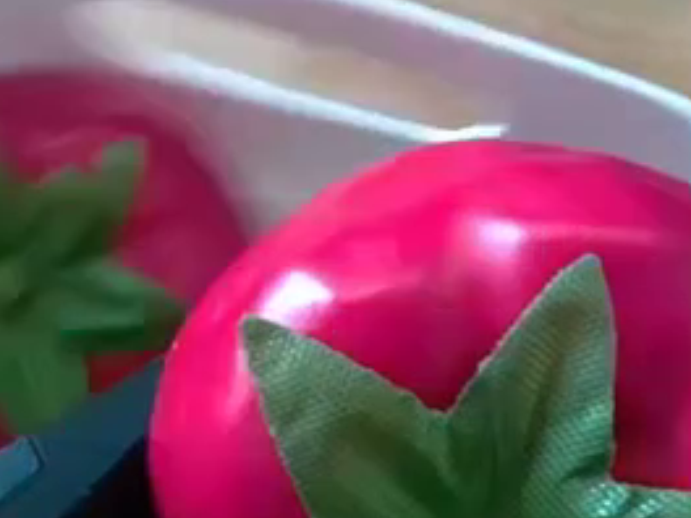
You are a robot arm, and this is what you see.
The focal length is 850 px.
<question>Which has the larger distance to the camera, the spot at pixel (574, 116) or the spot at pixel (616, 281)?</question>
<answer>My answer is the spot at pixel (574, 116).</answer>
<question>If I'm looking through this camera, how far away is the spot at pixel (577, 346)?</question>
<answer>6.2 cm.</answer>
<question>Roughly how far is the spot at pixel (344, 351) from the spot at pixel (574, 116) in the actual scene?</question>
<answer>10.1 cm</answer>
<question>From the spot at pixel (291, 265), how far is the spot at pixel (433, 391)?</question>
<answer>I'd say 1.5 cm.</answer>
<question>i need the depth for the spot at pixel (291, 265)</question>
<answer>Roughly 7.0 cm.</answer>
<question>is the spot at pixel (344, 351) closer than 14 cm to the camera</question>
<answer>yep</answer>
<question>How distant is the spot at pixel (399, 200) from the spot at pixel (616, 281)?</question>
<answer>Best guess: 1.9 cm.</answer>
